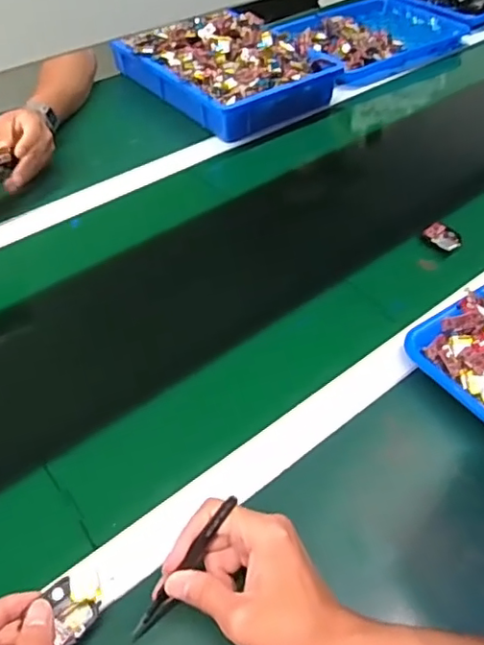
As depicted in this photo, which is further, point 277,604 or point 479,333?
point 479,333

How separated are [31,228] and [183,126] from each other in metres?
0.296

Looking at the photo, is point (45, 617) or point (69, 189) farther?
point (69, 189)

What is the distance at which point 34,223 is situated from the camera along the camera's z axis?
0.721m

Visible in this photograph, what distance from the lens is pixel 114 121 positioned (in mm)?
903

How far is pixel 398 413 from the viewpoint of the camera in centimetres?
52.3

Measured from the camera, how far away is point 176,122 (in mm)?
876

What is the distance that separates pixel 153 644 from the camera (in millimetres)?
396

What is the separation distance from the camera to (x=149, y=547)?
44.8 cm

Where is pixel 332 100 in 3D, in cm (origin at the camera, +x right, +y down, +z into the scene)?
(14.8, -36.4, 92.7)

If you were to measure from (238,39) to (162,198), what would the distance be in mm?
349

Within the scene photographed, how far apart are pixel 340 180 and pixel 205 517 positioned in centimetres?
113.4

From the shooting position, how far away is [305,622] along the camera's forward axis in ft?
1.159

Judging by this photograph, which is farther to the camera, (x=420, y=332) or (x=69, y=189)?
(x=69, y=189)

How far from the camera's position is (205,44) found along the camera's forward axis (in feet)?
3.006

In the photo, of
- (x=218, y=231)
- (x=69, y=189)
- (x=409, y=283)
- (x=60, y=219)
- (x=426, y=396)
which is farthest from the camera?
(x=218, y=231)

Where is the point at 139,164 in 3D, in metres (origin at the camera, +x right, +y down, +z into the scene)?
(-0.148, -0.229, 0.822)

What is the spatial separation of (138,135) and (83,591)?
670 millimetres

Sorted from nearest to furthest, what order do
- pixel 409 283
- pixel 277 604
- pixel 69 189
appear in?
pixel 277 604 < pixel 409 283 < pixel 69 189

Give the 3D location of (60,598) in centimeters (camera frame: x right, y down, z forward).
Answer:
(-12.4, 18.8, 38.7)

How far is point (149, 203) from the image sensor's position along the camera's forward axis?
2.490 feet

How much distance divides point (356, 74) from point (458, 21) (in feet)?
0.935

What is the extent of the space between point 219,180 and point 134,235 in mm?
158
